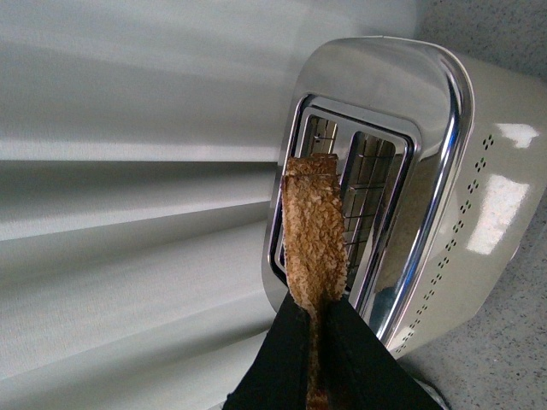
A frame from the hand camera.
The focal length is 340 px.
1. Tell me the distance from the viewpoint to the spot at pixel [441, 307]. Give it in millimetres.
approx. 258 millimetres
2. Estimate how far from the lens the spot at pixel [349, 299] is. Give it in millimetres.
approx. 246 millimetres
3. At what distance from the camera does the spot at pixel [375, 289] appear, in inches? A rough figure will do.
approx. 9 inches
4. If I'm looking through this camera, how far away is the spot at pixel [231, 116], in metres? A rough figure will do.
approx. 0.36 metres
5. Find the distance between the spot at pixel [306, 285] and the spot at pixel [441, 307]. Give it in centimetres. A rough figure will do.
approx. 22 centimetres
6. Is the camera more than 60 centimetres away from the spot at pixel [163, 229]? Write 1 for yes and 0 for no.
0
